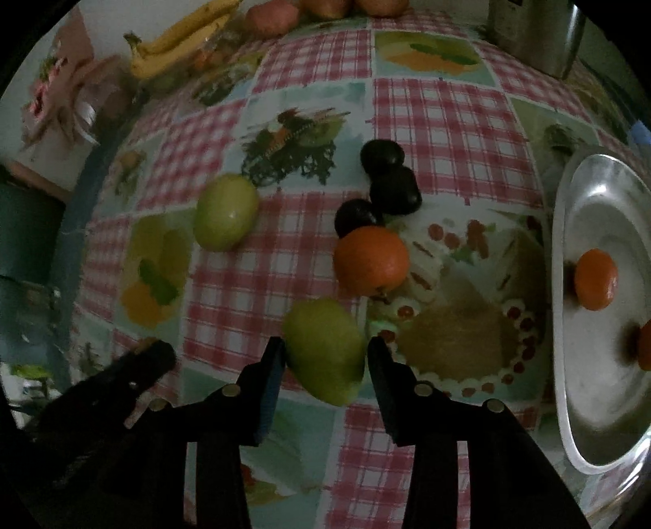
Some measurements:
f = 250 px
the green mango at (x=325, y=349) z-depth: 9.6 cm
